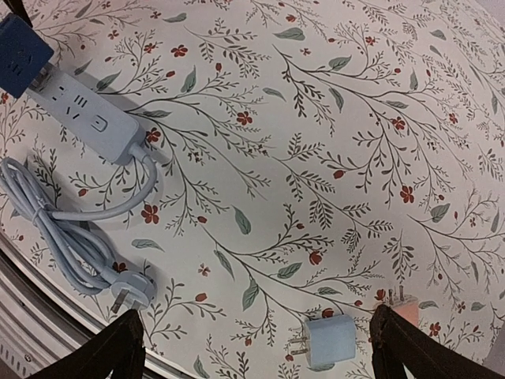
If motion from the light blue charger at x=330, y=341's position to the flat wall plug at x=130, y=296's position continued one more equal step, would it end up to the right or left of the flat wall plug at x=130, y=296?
left
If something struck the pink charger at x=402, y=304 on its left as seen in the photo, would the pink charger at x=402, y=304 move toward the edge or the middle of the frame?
the edge
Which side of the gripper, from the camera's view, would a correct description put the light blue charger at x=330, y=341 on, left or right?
right
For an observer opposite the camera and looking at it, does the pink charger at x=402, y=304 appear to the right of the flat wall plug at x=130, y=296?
no
